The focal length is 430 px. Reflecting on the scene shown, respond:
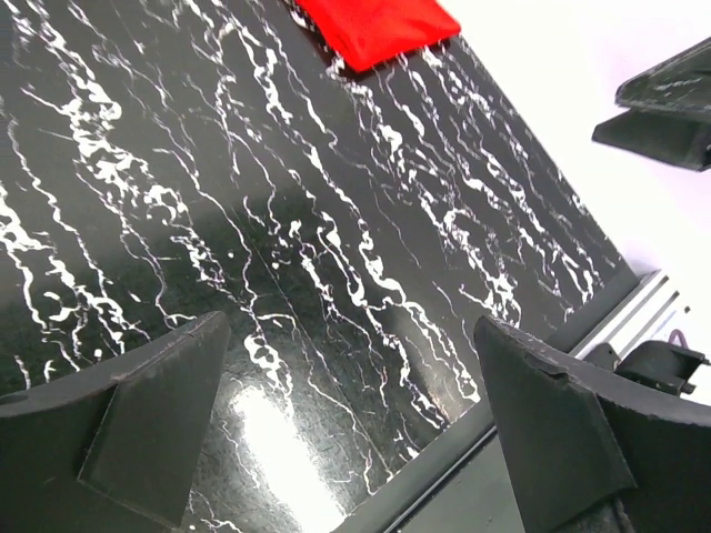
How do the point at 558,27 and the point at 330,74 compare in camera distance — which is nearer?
the point at 330,74

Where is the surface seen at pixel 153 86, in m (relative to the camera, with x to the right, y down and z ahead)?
(-0.237, -0.215, 0.501)

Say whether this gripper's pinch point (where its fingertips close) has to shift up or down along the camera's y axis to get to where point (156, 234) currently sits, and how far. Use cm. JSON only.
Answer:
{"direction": "up", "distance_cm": 5.6}

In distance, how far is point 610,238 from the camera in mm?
701

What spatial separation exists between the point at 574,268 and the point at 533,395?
0.61m

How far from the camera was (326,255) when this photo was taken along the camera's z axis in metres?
0.51

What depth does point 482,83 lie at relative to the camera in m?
0.71

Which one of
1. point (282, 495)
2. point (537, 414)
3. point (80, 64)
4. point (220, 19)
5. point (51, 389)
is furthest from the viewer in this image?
point (220, 19)

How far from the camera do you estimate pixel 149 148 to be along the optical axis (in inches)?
18.64

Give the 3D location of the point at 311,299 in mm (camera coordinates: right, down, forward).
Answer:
(-51, 32, 482)

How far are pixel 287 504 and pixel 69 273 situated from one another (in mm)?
299

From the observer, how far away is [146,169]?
18.29 inches

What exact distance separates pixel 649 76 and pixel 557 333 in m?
0.42

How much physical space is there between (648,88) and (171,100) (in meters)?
0.47

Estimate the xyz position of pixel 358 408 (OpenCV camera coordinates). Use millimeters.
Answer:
(1, 146, 460)

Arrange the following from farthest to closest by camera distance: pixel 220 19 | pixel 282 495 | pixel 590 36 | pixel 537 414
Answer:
pixel 590 36
pixel 220 19
pixel 282 495
pixel 537 414

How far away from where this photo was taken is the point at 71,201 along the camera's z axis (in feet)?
1.40

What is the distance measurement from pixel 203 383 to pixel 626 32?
2.430 ft

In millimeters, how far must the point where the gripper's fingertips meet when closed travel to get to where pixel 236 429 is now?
314

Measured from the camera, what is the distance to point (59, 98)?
1.500 ft

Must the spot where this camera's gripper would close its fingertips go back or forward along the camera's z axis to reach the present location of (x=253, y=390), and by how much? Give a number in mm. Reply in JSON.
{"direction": "forward", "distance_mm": 279}

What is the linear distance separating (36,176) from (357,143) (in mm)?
361

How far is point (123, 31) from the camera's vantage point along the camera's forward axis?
511 millimetres

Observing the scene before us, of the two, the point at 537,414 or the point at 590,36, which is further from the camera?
the point at 590,36

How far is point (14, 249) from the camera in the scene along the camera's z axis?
1.296 ft

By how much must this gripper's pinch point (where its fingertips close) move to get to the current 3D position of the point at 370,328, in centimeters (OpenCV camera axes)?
(1.7, 4.6, 34.6)

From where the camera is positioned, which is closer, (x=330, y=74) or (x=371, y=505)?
(x=371, y=505)
